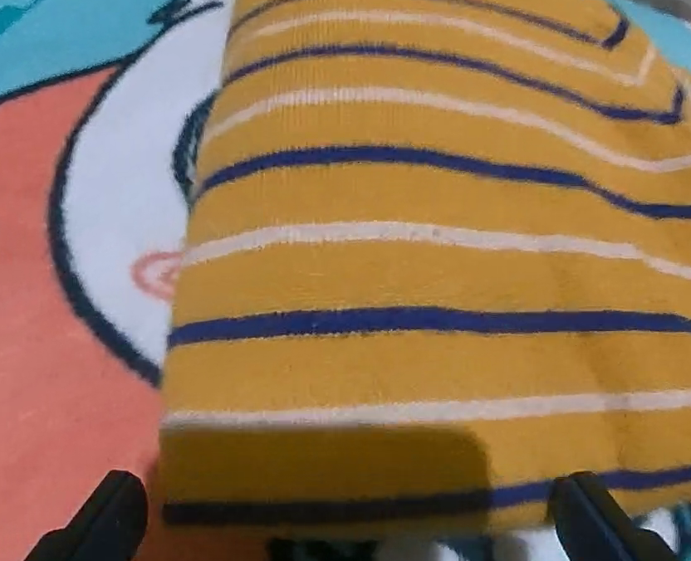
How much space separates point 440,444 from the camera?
10.7cm

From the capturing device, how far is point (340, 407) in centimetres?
10.7

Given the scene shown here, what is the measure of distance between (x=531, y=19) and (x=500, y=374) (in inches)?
5.47

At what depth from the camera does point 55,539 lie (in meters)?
0.074

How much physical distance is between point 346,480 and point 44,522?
4.26 inches

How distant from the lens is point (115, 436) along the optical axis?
14.6 cm

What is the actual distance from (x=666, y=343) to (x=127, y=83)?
236mm

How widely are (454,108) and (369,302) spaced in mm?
63

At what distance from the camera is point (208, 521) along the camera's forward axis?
9.7 cm

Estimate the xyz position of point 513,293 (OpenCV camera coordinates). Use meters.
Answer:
(0.041, 0.003, 0.120)

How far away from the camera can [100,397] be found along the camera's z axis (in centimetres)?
15.1

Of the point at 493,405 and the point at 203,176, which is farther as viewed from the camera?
the point at 203,176

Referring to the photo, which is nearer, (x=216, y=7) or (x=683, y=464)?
(x=683, y=464)

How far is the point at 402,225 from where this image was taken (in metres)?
0.120

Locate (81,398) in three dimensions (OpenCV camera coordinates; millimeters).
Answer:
(-87, 37, 150)

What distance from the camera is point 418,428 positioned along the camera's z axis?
0.352 feet

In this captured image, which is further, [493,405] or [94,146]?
[94,146]

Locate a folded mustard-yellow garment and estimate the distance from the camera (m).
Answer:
(465, 270), 0.119 m
